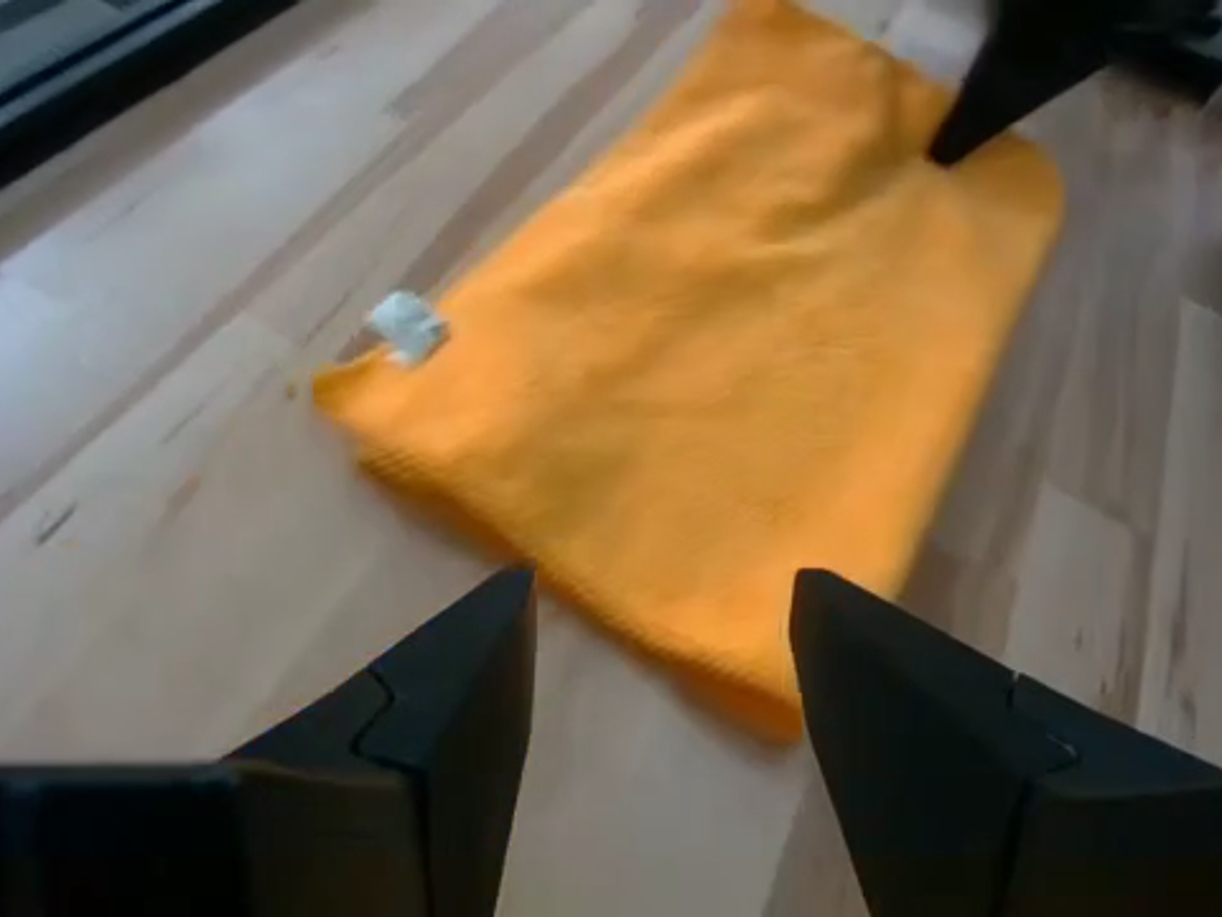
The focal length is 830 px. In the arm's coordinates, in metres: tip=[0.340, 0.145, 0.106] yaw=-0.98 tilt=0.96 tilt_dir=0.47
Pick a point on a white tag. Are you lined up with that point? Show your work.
White tag: pixel (400, 324)
Where the gripper would land if lowered straight down: (565, 804)
Error right in the picture ~ -0.060 m
Error up in the picture ~ 0.146 m
Picture right, in the arm's axes = (cos(yaw), sin(yaw)) = (cos(-0.98), sin(-0.98)) = (0.557, -0.830)
Picture up, in the arm's axes = (-sin(yaw), cos(yaw)) = (0.830, 0.557)
Move = error right * picture right + error up * picture up = -0.060 * (0.557, -0.830) + 0.146 * (0.830, 0.557) = (0.088, 0.131) m
Goal = tip + move = (0.340, 0.145) + (0.088, 0.131) = (0.428, 0.276) m
Length of the move = sqrt(0.088**2 + 0.131**2) = 0.158 m
Lined up (within 0.02 m)? 0.158 >= 0.02, so no
